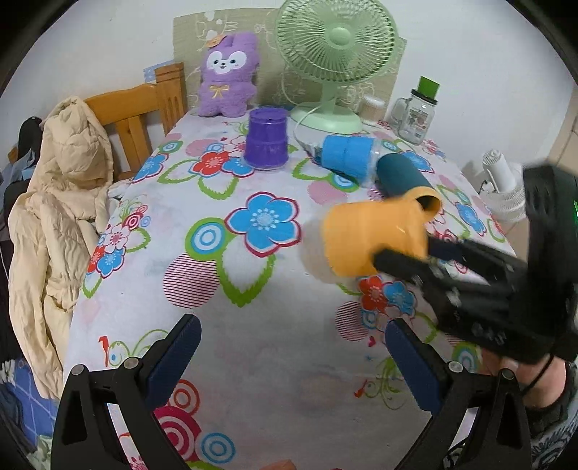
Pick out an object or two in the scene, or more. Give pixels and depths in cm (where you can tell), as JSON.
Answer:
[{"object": "orange cup", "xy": [372, 239], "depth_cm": 15.6}, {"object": "purple cup", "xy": [266, 143], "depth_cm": 27.0}, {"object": "glass jar", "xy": [419, 116]}, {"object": "green fan", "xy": [334, 65], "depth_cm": 27.3}, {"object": "beige coat", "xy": [58, 203]}, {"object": "plush toy", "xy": [228, 90], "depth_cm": 37.2}]

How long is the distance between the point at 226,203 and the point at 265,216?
53 millimetres

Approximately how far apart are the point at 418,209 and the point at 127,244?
0.298 metres

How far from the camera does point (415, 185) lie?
23.8cm

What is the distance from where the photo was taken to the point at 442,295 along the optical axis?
10.0cm

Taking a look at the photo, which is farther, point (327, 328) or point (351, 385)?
point (327, 328)

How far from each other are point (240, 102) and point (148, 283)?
428mm

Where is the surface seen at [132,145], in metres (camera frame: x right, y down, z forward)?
(-0.479, -0.321, 0.484)

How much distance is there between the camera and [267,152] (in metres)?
0.279

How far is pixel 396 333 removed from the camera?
0.319 ft

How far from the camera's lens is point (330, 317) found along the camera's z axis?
7.40 inches

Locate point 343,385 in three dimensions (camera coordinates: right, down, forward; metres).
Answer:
(0.042, 0.108, 0.153)

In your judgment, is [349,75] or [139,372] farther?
[349,75]

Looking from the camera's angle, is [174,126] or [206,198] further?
[174,126]

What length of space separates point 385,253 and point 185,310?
0.558ft

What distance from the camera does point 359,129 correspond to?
44.0 centimetres

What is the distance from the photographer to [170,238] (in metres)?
0.219

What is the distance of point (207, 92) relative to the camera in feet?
1.223
